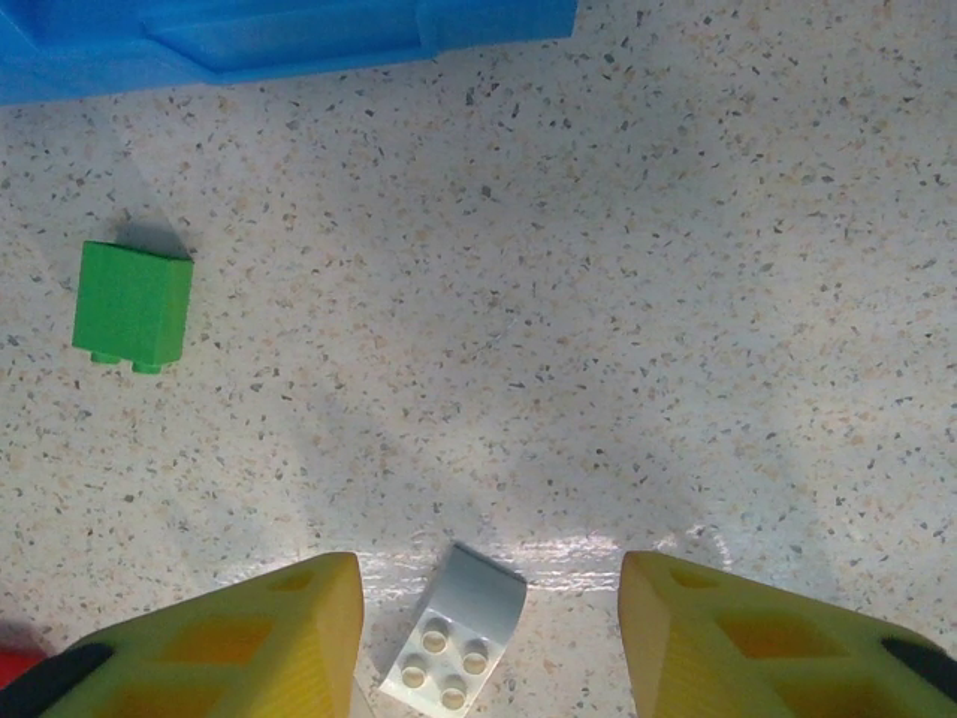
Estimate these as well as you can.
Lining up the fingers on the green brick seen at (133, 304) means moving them 122 mm to the left and 2 mm up.
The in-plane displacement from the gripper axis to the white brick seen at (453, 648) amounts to 11 mm to the left and 108 mm down.
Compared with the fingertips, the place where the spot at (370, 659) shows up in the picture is lower.
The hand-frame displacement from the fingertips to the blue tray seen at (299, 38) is 51 mm to the left, 82 mm up and 112 mm forward.
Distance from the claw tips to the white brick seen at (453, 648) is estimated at 130 mm.
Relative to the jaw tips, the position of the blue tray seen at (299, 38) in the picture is higher.
